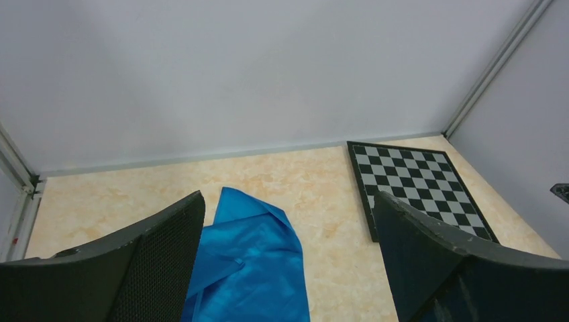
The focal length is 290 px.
Q: If the gripper moves 10 cm in the direction it points, is it still short of the cloth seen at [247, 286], or not?
A: No.
Q: Which way should I jog the tool to line it up with the cloth, left or right?
A: Looks like left.
